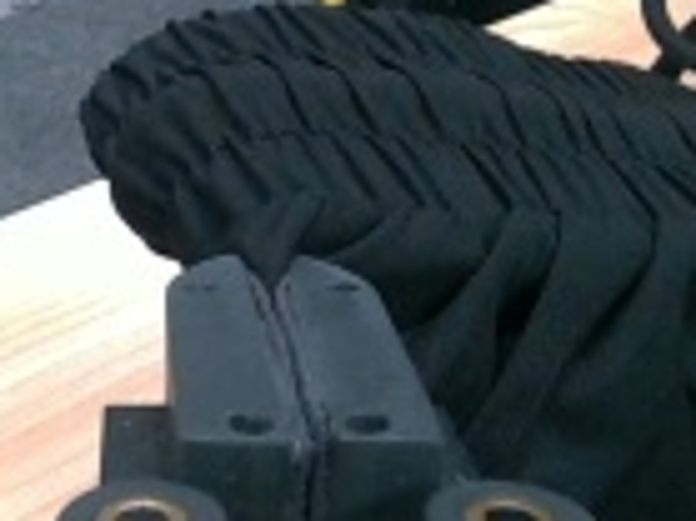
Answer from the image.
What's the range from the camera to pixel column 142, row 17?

153.0 centimeters

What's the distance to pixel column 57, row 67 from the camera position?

142.7 centimeters

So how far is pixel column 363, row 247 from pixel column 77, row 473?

23.7 centimeters

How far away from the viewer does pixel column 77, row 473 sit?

35.5 centimeters

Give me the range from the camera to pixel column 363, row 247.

14.9 centimeters

